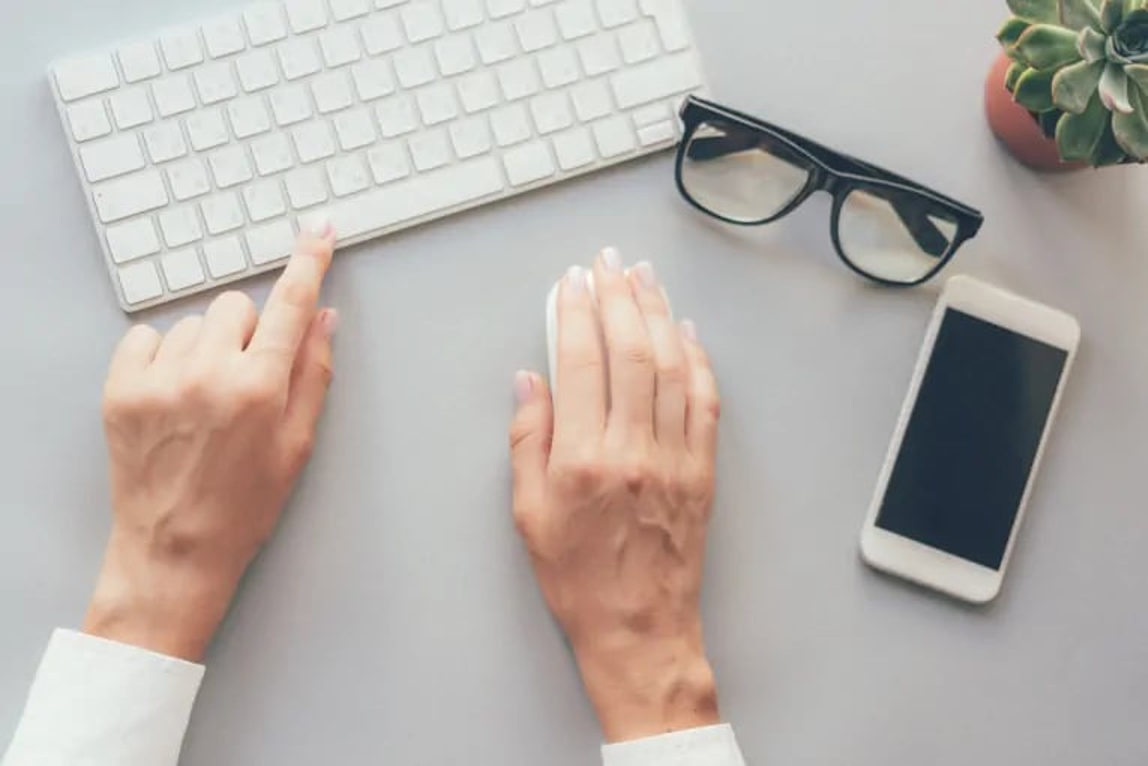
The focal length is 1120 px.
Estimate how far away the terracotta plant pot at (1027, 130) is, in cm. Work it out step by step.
Opposite edges: (998, 53), (1081, 169)
True size across the view ≈ 9.5 cm
Apparent size = sqrt((1081 - 998)^2 + (169 - 53)^2) = 143 px
Distance = focal length * true size / apparent size = 1120 * 9.5 / 143 = 74.4 cm
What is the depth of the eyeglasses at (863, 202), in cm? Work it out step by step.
Opposite edges: (680, 117), (976, 235)
True size across the view ≈ 20.8 cm
Apparent size = sqrt((976 - 680)^2 + (235 - 117)^2) = 319 px
Distance = focal length * true size / apparent size = 1120 * 20.8 / 319 = 73.0 cm
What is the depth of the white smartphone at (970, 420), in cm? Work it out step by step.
Opposite edges: (1017, 294), (923, 586)
True size across the view ≈ 20.2 cm
Apparent size = sqrt((1017 - 923)^2 + (586 - 294)^2) = 307 px
Distance = focal length * true size / apparent size = 1120 * 20.2 / 307 = 73.7 cm
